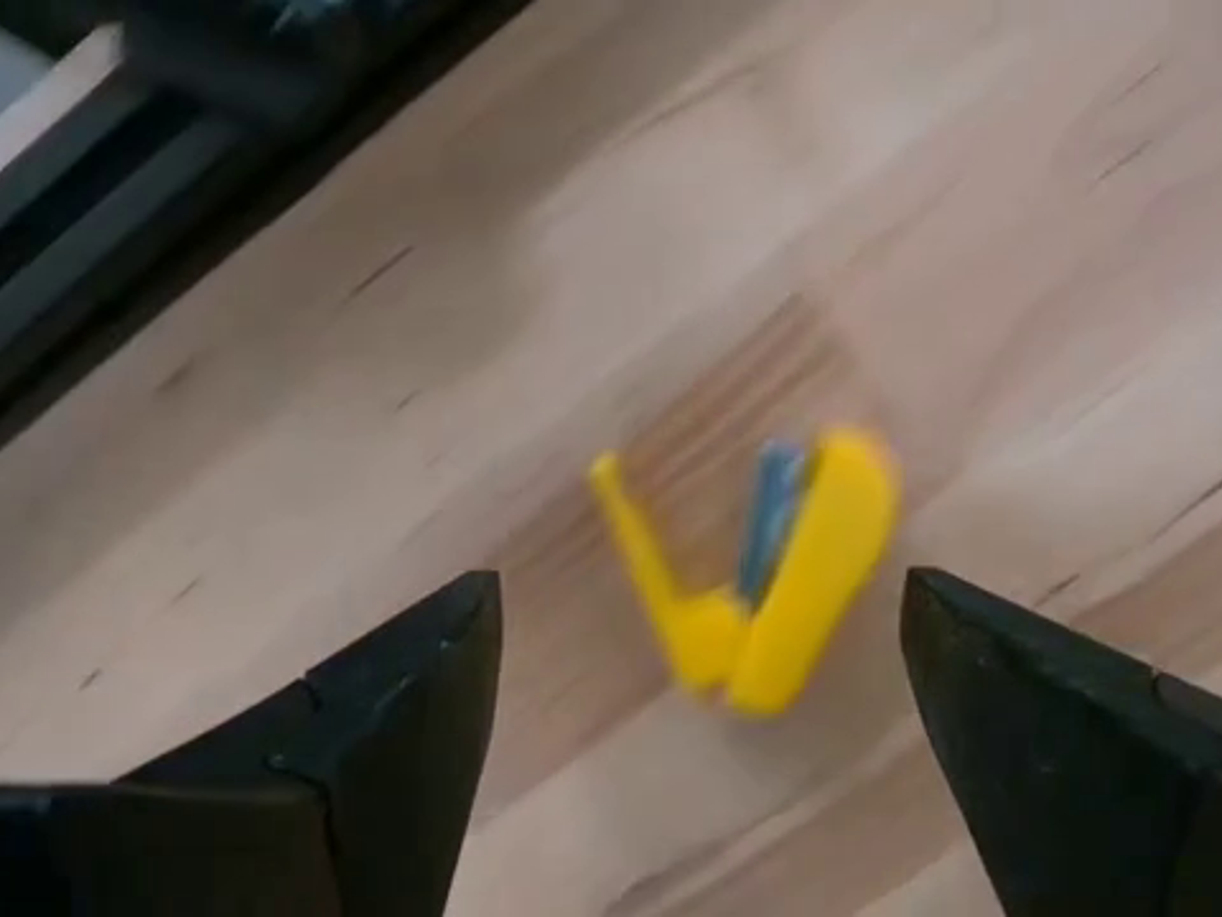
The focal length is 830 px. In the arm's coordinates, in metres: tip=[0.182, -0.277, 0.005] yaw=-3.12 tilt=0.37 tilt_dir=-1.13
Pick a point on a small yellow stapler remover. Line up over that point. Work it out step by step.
Small yellow stapler remover: pixel (754, 571)
Spot straight below the gripper: (709, 594)
Offset right in the image ≈ 0.006 m
Offset up in the image ≈ 0.004 m
Image right, in the arm's axes = (cos(yaw), sin(yaw)) = (cos(-3.12), sin(-3.12)) = (-1.000, -0.022)
Image up, in the arm's axes = (-sin(yaw), cos(yaw)) = (0.022, -1.000)
Move = offset right * image right + offset up * image up = 0.006 * (-1.000, -0.022) + 0.004 * (0.022, -1.000) = (-0.006, -0.004) m
New position = tip + move = (0.182, -0.277) + (-0.006, -0.004) = (0.176, -0.281) m
Distance to move = sqrt((-0.006)^2 + (-0.004)^2) = 0.007 m
Lined up before the move (within 0.02 m)? 0.007 < 0.02, so yes
